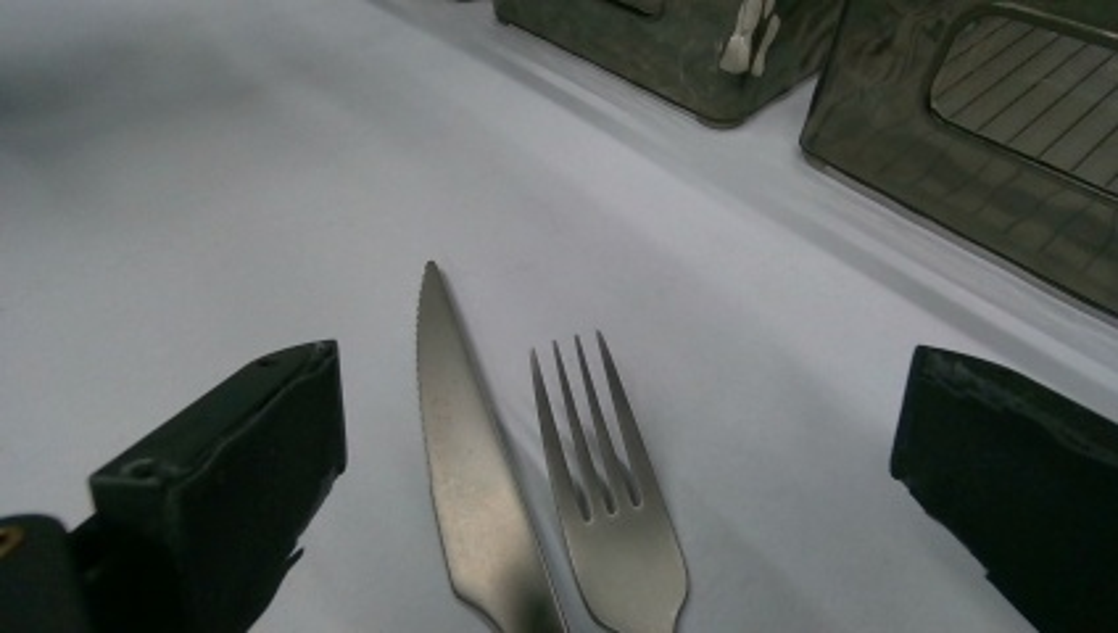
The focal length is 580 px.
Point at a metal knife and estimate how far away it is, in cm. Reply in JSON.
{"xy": [462, 486], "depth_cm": 13.4}
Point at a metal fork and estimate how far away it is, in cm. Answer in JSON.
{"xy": [613, 515], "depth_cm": 12.8}
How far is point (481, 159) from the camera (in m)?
0.215
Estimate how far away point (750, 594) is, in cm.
11.6
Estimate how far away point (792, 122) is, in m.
0.216
